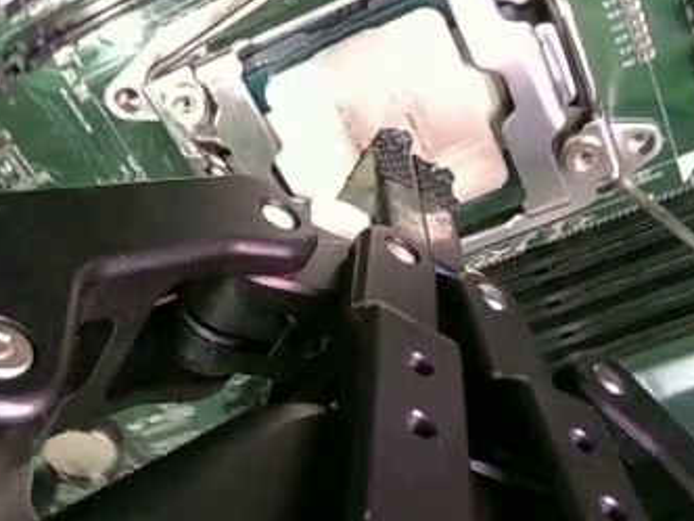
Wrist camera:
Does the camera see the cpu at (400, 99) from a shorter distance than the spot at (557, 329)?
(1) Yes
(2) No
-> 1
